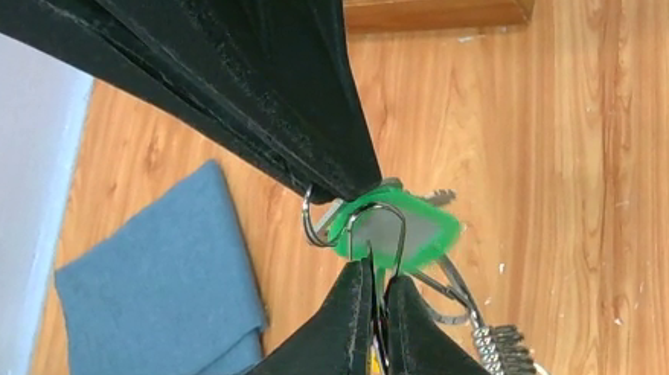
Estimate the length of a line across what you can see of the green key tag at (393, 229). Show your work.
Physical span ≈ 1.9 cm
Endpoints: (380, 269), (406, 193)
Apparent span = sqrt((406 - 380)^2 + (269 - 193)^2) = 80 px
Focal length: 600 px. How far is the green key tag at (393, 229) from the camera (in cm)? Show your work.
Depth = focal length * physical span / apparent span = 600 * 1.9 / 80 = 14.2 cm
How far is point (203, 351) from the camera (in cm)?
53.3
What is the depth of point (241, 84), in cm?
9.8
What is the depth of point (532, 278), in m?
0.411
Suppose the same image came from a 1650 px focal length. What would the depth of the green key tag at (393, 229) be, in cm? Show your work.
Depth = focal length * physical span / apparent span = 1650 * 1.9 / 80 = 39.2 cm
